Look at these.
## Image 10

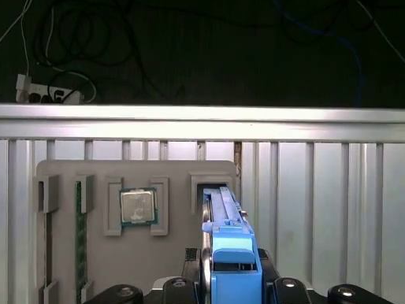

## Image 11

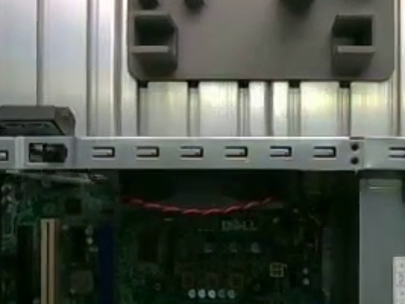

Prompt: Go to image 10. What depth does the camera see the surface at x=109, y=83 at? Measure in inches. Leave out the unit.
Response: 44.9

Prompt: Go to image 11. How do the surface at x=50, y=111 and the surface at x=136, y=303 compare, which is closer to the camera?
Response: surface at x=50, y=111

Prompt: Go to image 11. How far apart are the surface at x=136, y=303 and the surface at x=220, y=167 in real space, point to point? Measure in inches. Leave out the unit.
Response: 7.7

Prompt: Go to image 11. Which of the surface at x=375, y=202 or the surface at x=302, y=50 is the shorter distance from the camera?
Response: surface at x=375, y=202

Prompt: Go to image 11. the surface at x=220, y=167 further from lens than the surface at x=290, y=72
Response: No

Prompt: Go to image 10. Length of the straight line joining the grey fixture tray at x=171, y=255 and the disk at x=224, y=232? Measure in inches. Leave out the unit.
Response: 8.0

